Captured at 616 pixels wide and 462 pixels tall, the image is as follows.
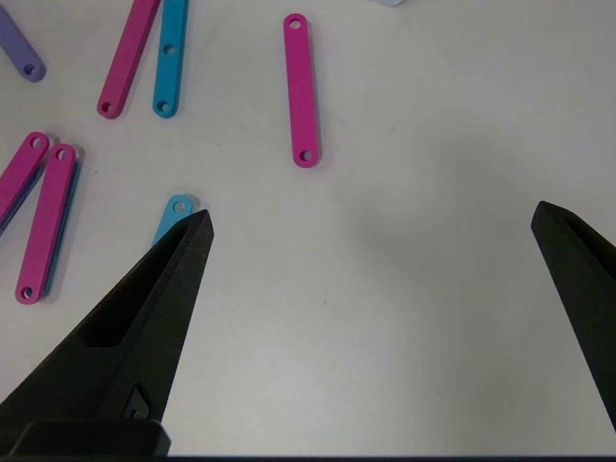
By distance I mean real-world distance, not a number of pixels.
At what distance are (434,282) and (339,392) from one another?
0.108 m

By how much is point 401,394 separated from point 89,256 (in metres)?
0.267

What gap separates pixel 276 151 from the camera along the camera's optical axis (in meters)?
0.345

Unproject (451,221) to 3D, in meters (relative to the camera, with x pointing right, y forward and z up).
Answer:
(0.112, 0.319, 0.008)

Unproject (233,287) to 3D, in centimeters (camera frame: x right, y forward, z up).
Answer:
(-5.7, 33.0, -4.4)

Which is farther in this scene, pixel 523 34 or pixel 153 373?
pixel 523 34

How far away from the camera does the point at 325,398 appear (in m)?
0.307

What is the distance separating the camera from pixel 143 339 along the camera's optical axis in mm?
83

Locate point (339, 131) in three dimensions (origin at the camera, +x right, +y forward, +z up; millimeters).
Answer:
(27, 342, 81)

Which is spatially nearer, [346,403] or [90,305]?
[346,403]

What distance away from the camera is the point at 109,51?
378 millimetres

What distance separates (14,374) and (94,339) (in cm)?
33.0

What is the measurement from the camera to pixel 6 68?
0.386m

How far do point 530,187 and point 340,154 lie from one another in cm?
15.3

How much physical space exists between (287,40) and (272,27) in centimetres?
3.0

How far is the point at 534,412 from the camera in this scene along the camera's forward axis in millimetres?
288

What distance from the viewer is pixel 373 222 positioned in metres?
0.326

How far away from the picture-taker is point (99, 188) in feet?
1.173

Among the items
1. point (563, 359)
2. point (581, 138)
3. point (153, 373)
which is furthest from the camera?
point (581, 138)

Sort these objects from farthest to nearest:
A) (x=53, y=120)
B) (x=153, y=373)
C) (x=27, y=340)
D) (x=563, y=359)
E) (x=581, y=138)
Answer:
(x=53, y=120), (x=27, y=340), (x=581, y=138), (x=563, y=359), (x=153, y=373)

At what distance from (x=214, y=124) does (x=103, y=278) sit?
153 millimetres

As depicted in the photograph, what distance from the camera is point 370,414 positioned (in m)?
0.302

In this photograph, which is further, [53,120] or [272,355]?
[53,120]
